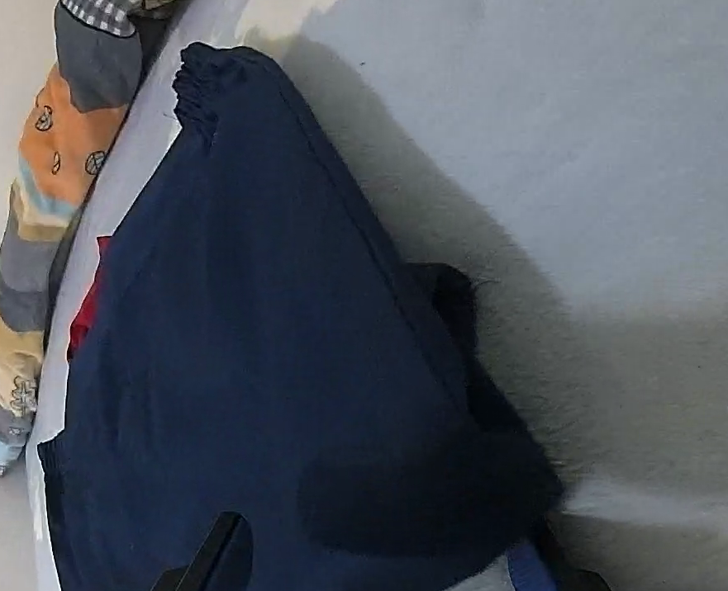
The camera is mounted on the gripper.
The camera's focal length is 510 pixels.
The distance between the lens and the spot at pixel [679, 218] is 9.2 centimeters.
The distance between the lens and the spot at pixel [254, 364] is 16.8 centimeters.
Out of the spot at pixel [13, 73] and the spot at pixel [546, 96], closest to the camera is the spot at pixel [546, 96].
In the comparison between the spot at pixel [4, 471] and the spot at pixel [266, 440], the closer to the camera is the spot at pixel [266, 440].
